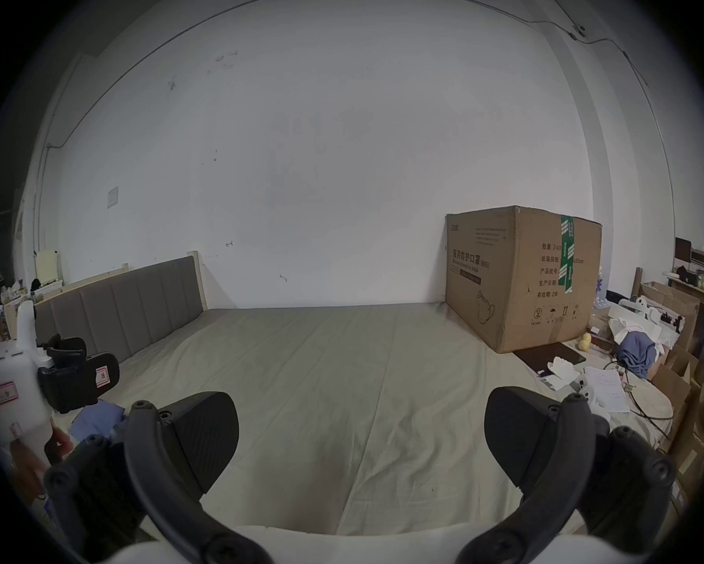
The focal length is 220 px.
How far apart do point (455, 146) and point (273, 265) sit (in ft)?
4.06

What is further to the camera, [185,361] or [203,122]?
[203,122]

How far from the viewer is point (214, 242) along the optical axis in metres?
1.20

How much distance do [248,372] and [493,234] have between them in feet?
3.07

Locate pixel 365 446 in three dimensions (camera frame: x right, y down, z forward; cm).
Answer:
(2.5, 32.0, 35.6)

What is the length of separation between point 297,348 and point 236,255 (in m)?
0.78

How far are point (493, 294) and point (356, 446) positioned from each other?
658 millimetres

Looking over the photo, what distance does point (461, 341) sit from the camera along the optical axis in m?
0.74

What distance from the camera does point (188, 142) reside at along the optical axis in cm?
103.5

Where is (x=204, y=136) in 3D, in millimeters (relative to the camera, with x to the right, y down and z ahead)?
(-961, -945, 1033)

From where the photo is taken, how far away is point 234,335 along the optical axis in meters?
0.88

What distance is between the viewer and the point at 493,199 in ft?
3.53

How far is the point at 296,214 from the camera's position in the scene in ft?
3.78

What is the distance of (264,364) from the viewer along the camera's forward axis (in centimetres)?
65.9

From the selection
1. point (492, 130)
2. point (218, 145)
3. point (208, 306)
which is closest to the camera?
point (492, 130)

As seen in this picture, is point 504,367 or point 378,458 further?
point 504,367

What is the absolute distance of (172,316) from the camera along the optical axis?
93.1 cm

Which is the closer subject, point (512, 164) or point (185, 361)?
point (185, 361)

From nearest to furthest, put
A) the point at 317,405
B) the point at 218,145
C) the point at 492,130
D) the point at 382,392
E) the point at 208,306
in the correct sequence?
the point at 317,405, the point at 382,392, the point at 492,130, the point at 218,145, the point at 208,306

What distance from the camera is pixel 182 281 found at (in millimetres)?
1045

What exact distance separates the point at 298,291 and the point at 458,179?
1107 millimetres

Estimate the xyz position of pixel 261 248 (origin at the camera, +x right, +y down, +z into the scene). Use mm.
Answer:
(-518, -194, 1198)

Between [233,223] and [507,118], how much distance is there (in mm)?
1820
